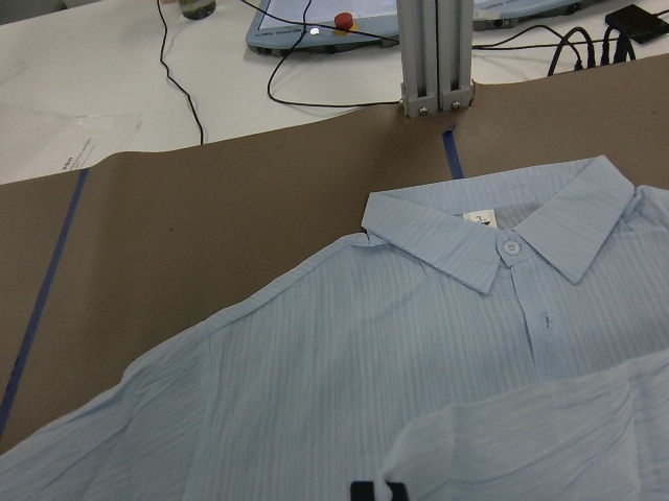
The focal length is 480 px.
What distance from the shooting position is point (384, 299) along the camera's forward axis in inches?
15.03

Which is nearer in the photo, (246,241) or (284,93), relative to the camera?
(246,241)

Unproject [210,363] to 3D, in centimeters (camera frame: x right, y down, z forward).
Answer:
(-9.8, 9.0, 37.8)

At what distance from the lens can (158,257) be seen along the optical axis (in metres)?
0.453

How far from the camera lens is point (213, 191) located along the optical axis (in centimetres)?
49.0

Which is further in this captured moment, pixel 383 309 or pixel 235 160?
pixel 235 160

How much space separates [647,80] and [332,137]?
310 millimetres

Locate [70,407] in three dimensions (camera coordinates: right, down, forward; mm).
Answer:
(-209, 125, 379)

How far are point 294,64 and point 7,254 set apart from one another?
49.8cm

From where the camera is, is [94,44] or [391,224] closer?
[391,224]

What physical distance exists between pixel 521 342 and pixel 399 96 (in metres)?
0.453

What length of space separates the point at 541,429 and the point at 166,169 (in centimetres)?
43.3

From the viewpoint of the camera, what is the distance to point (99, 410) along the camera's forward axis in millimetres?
371

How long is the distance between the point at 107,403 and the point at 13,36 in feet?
3.400

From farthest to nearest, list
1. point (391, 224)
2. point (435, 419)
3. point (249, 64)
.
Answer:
1. point (249, 64)
2. point (391, 224)
3. point (435, 419)

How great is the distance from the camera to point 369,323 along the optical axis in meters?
0.372

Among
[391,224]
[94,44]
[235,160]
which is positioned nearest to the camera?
[391,224]

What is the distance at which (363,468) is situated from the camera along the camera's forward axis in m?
0.312

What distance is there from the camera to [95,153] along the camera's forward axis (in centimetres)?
73.9

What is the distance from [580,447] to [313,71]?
642 mm

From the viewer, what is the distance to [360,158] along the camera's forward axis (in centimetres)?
47.8

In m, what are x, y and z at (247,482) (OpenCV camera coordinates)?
(-0.059, 0.155, 0.320)

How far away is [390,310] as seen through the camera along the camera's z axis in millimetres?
374
